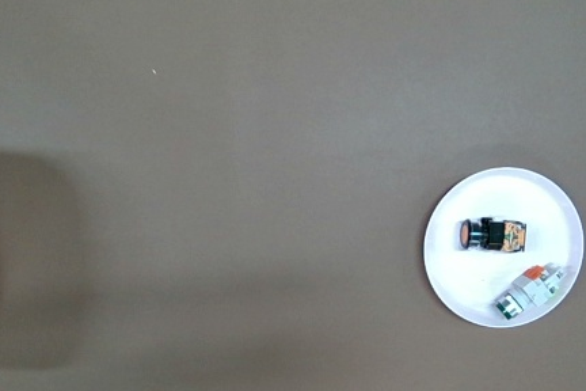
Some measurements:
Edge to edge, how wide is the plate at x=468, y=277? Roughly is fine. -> approximately 7 inches
